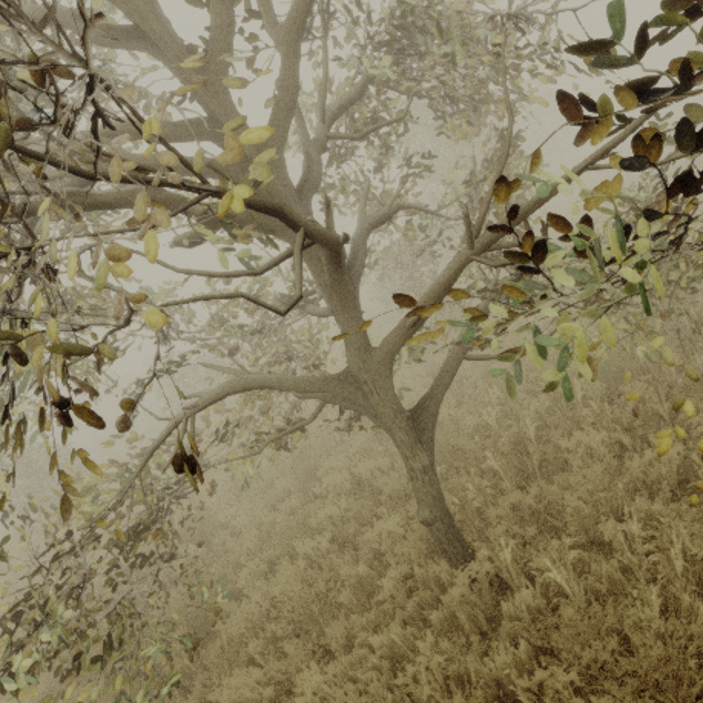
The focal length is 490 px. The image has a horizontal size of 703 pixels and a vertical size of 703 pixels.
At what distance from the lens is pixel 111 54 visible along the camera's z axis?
495cm

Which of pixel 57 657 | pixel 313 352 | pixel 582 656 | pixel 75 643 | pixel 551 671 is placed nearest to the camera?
pixel 551 671

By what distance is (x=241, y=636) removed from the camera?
5.45 metres

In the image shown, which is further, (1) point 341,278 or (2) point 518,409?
(2) point 518,409

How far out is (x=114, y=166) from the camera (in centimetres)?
120

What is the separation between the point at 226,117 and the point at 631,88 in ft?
10.1

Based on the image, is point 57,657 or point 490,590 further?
point 490,590

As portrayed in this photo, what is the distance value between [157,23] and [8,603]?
4.68 meters

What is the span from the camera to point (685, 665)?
2902mm

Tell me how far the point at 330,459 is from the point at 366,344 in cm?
449

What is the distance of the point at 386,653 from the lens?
14.3 feet

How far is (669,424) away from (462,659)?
332cm

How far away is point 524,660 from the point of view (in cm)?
351

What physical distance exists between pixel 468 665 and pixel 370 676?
3.53ft

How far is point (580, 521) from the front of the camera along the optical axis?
4.51 m

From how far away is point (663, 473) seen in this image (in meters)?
4.33

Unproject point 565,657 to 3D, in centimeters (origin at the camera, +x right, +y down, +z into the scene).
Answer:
(165, 236, 352)

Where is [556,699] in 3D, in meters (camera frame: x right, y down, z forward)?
(1.43, 2.43, 3.17)

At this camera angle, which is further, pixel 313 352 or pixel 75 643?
pixel 313 352

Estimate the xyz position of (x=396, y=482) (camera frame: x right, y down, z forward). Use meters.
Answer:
(0.63, 1.82, 6.55)

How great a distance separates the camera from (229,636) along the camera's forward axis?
5.45 metres

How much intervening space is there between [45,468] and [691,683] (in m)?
17.0

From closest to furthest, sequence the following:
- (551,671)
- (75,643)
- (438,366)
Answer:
(551,671), (75,643), (438,366)
